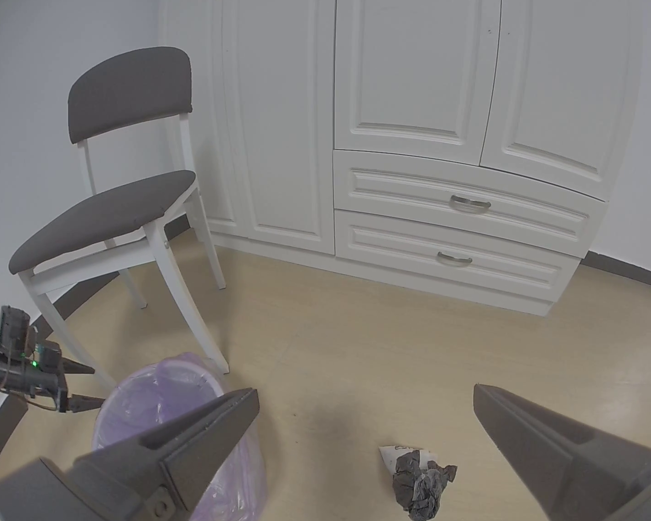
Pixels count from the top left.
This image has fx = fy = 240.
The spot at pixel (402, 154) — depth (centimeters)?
57.2
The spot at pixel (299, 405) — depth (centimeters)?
48.5
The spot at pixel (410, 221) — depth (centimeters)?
66.0
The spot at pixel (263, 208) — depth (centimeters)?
88.1
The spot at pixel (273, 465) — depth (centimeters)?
37.6
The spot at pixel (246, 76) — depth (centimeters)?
63.0
